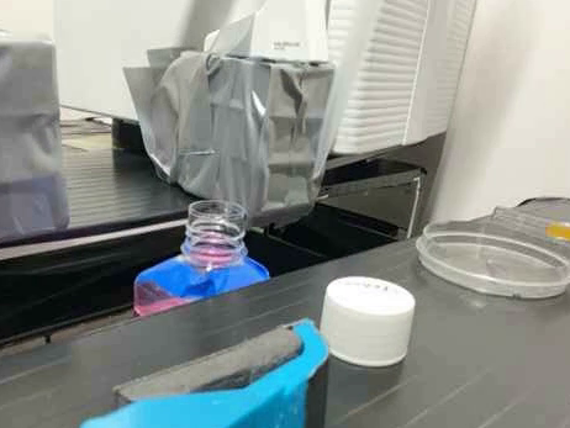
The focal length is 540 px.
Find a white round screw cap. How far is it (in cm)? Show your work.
Pixel: (367, 318)
Edge pixels: (320, 315), (411, 328)
Size in the image = √((411 − 320)² + (328 − 315)²) = 92 px
Physical size ≈ 3.9 cm
Depth = focal length × physical size ÷ size in the image = 540 × 3.9 ÷ 92 = 22.9 cm
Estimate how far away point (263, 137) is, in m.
0.397
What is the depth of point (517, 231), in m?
0.378
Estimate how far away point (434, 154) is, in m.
0.759
